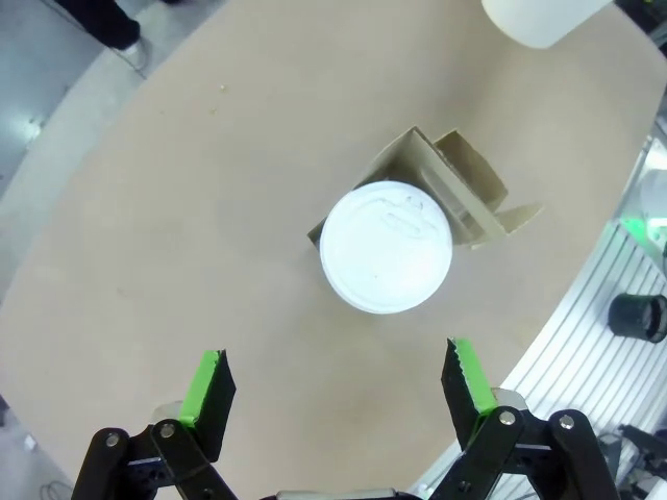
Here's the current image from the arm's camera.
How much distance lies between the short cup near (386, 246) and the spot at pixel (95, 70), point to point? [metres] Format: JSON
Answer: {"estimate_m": 1.820}
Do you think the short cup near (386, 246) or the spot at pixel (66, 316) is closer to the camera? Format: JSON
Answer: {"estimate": "short cup near (386, 246)"}
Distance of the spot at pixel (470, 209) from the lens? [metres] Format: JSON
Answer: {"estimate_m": 0.231}
